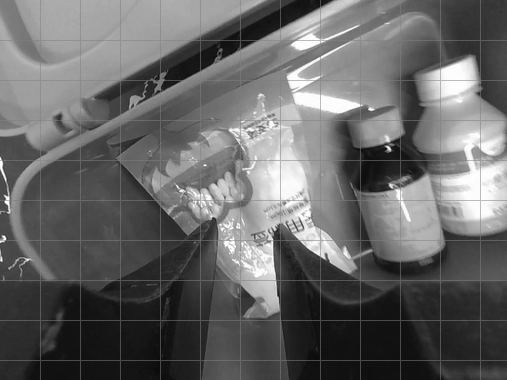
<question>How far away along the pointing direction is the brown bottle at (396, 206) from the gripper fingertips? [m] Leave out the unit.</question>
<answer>0.025</answer>
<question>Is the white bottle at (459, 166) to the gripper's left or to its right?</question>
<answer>right</answer>
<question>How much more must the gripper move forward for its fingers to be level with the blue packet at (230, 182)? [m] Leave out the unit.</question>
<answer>0.033</answer>
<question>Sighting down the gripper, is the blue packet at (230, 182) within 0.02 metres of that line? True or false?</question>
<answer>True.</answer>
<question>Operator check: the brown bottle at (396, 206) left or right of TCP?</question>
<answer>right</answer>
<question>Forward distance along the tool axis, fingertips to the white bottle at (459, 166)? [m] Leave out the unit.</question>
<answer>0.039</answer>
